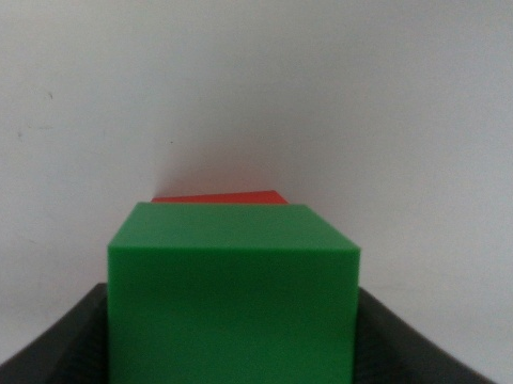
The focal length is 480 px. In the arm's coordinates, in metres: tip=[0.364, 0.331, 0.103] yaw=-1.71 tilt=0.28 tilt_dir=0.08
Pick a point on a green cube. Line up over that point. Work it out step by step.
Green cube: pixel (233, 275)
Going straight down, the gripper lands at: (225, 319)
Gap right in the picture ≈ 0.002 m
Gap up in the picture ≈ 0.013 m
Picture right, in the arm's axes = (cos(yaw), sin(yaw)) = (cos(-1.71), sin(-1.71)) = (-0.139, -0.990)
Picture up, in the arm's axes = (-sin(yaw), cos(yaw)) = (0.990, -0.139)
Move = gap right · picture right + gap up · picture up = 0.002 · (-0.139, -0.990) + 0.013 · (0.990, -0.139) = (0.013, -0.004) m
New position = tip + move = (0.364, 0.331) + (0.013, -0.004) = (0.377, 0.327) m
Distance to move = √(0.013² + (-0.004)²) = 0.014 m
Already lined up (within 0.02 m)? 0.014 < 0.02, so yes
